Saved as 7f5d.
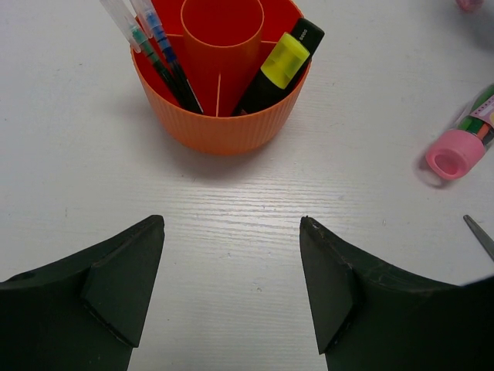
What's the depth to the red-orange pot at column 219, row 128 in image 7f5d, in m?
0.236
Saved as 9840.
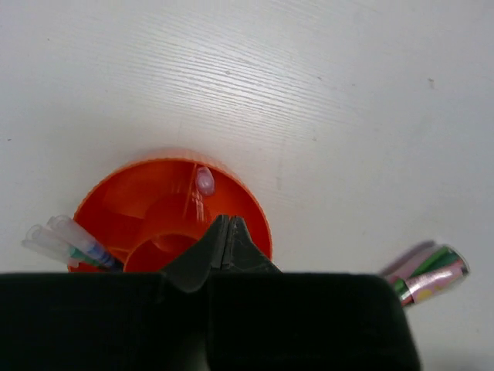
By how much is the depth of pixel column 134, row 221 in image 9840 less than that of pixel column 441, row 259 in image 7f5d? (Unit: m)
0.041
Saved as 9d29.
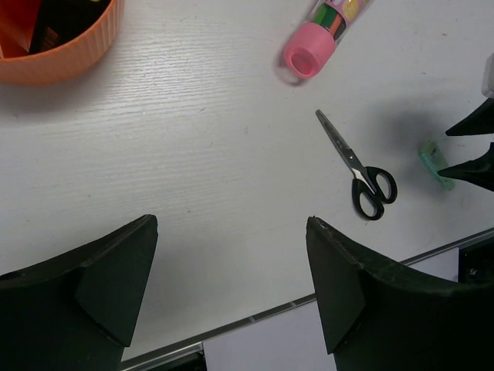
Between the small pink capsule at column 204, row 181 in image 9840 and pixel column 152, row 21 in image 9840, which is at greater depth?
pixel column 152, row 21 in image 9840
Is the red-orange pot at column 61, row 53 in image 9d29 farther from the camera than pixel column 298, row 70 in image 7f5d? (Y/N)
N
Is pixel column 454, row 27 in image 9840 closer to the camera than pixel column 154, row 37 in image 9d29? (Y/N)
N
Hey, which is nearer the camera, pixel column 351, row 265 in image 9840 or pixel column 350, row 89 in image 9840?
pixel column 350, row 89 in image 9840
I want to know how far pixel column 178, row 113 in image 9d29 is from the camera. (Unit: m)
0.284
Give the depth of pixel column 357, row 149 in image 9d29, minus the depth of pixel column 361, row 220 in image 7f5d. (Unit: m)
0.061
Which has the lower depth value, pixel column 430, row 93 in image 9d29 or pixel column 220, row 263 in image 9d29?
pixel column 220, row 263 in image 9d29
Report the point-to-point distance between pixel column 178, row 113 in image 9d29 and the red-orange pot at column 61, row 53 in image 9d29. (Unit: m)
0.122
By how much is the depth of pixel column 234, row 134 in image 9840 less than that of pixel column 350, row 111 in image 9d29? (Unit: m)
0.053
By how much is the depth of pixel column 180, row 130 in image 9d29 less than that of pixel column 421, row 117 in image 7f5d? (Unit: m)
0.059
